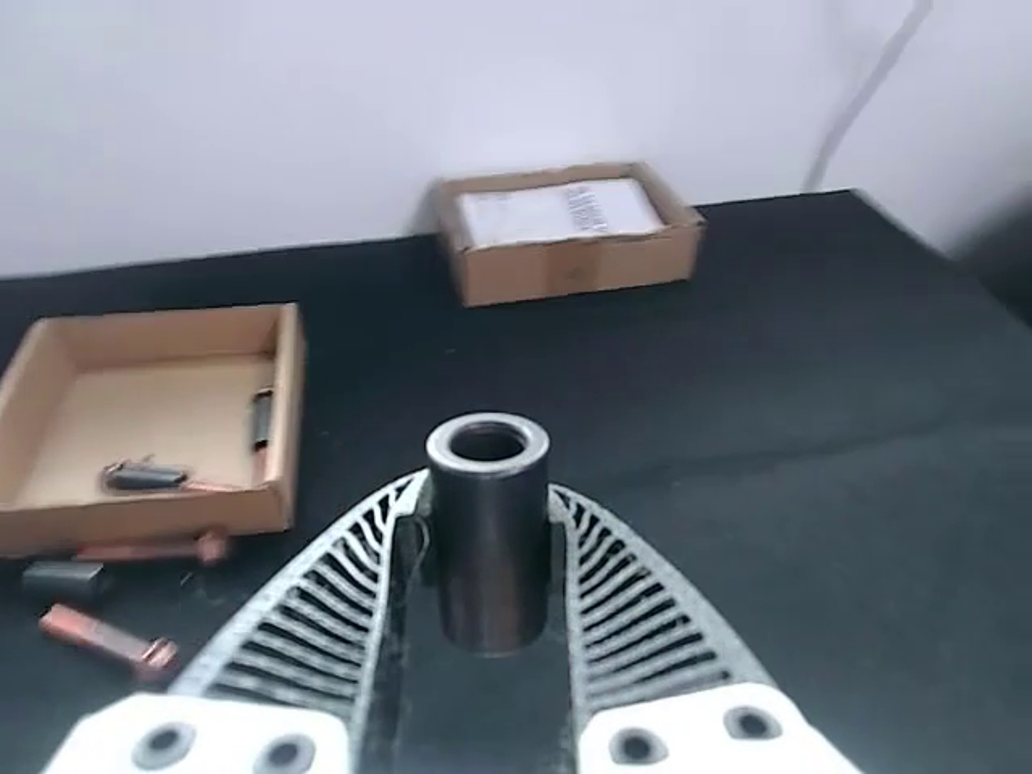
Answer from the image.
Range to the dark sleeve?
roughly 0.119 metres
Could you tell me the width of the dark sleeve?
roughly 0.020 metres
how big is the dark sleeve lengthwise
roughly 0.042 metres
